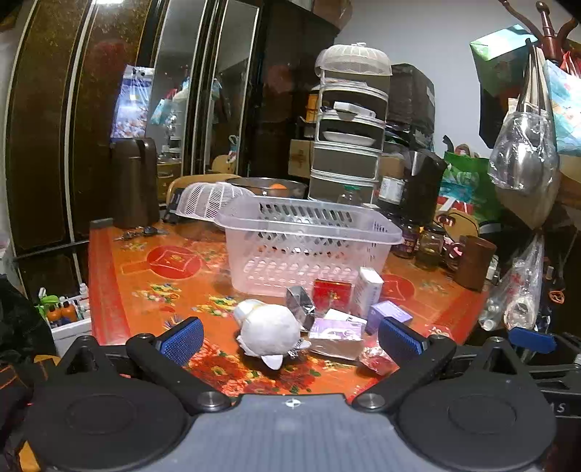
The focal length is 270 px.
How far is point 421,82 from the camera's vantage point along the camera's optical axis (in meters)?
1.033

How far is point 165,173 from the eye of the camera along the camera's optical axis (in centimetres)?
141.0

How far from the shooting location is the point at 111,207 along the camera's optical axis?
2.219ft

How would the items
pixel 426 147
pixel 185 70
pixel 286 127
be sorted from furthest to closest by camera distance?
1. pixel 286 127
2. pixel 426 147
3. pixel 185 70

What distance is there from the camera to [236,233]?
380 mm

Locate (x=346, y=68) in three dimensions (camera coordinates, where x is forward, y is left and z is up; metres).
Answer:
(0.680, -0.175, 0.589)

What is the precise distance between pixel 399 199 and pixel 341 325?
51.1 centimetres

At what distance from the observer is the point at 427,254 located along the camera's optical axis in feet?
1.984

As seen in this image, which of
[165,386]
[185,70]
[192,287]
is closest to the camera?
[165,386]

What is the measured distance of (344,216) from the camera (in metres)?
0.553

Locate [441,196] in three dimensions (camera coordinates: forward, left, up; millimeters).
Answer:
(1093, -701, 278)

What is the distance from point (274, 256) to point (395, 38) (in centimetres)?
178.2

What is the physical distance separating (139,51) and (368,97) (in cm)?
102.2

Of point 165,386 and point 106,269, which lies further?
point 106,269

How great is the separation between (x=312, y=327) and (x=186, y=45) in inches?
54.53

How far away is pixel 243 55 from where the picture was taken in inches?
45.22

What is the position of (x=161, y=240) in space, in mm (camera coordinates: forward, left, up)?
(614, 319, 41)

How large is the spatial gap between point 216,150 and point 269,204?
3.243 ft

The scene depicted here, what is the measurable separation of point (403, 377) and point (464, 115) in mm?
1597

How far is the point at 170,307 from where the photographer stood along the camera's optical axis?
375 millimetres

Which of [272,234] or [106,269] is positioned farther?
[106,269]

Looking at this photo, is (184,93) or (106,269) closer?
(106,269)

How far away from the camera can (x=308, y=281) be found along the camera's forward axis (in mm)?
421
